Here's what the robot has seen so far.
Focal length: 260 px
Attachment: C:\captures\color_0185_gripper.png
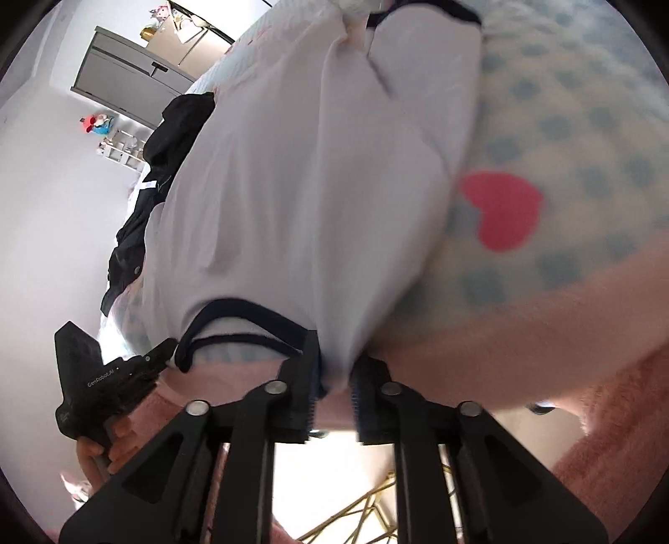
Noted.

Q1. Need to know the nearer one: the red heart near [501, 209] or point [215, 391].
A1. The red heart near [501, 209]

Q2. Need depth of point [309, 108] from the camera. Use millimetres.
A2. Around 164mm

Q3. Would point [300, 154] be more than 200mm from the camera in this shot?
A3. Nope

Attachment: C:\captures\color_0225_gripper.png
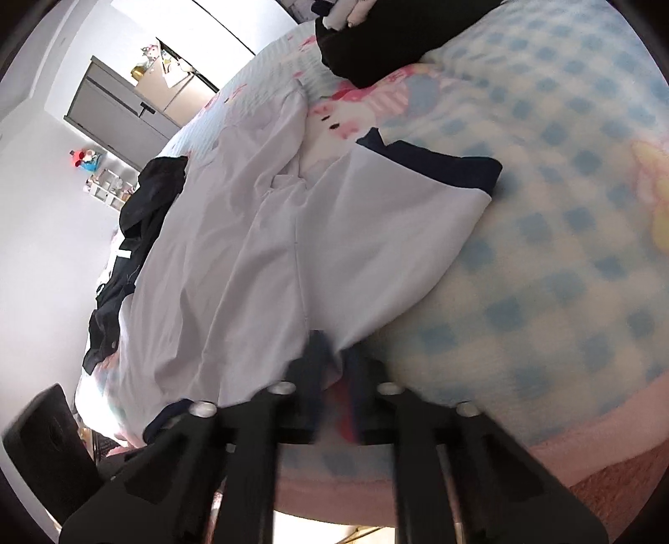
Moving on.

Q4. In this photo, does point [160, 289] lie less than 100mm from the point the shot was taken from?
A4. Nope

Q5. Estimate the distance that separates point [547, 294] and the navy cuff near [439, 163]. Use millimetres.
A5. Around 80mm

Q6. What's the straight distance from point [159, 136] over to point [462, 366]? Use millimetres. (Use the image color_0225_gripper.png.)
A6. Around 3134mm

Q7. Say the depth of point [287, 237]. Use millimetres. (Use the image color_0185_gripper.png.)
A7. Around 151mm

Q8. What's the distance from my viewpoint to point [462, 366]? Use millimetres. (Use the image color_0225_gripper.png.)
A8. Around 85mm

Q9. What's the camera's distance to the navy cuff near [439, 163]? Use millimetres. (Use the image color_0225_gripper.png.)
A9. Around 113mm

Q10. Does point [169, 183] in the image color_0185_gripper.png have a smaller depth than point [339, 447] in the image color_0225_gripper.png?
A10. Nope

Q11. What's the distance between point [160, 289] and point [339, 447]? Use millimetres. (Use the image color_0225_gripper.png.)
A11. Around 262mm

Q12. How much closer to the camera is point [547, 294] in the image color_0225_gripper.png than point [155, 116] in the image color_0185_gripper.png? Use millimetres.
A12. 1942mm

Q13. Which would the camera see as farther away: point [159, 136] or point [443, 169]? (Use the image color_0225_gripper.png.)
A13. Point [159, 136]

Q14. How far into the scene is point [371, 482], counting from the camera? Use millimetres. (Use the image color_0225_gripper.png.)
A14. Around 87mm

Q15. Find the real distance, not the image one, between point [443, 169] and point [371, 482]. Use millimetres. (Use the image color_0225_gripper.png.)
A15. Around 153mm

